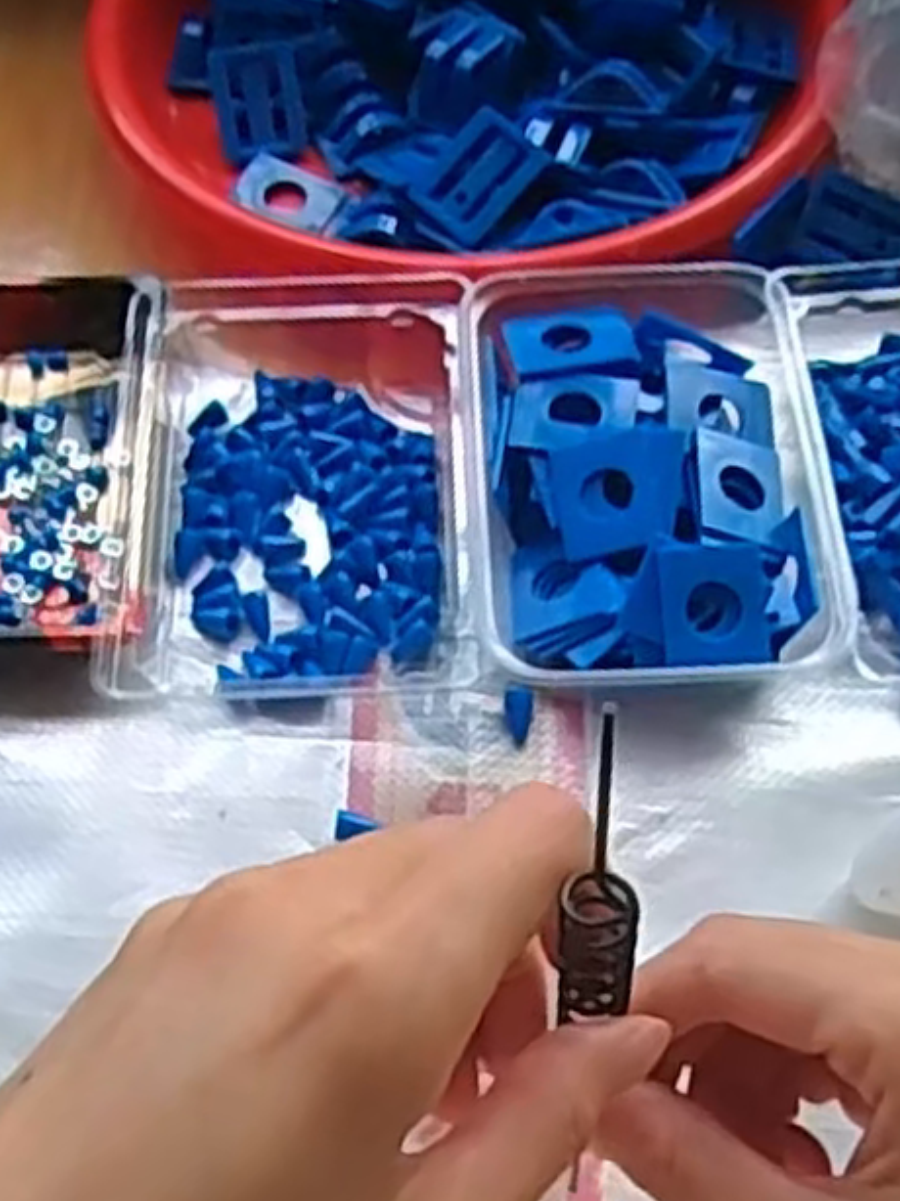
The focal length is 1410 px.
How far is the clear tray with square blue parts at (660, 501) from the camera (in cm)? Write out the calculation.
Opposite edges: (657, 269), (657, 685)
True size ~ 13.7 cm
Size in pixels = 685 - 269 = 416 px
Depth = focal length * true size / size in pixels = 1410 * 13.7 / 416 = 46.4 cm
